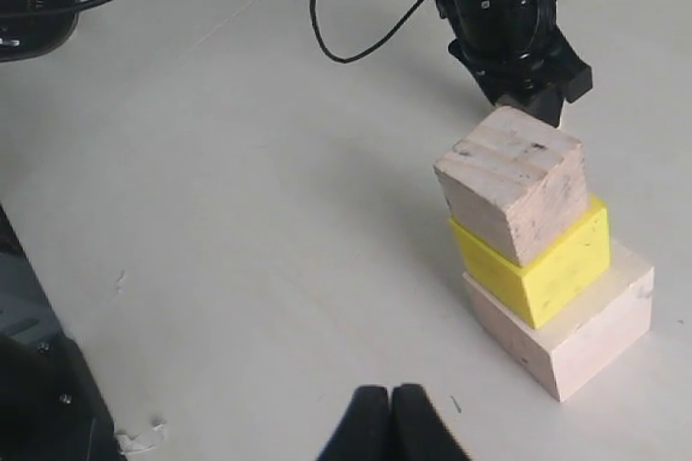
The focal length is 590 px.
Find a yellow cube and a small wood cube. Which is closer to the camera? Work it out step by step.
Yellow cube: at (535, 291), depth ~ 31.6 cm
Small wood cube: at (513, 183), depth ~ 27.3 cm
Depths: 27.3 < 31.6
Answer: small wood cube
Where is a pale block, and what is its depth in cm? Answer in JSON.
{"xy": [565, 353], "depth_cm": 34.8}
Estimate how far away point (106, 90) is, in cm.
84.2
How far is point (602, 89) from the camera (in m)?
0.54
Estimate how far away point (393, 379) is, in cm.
45.0
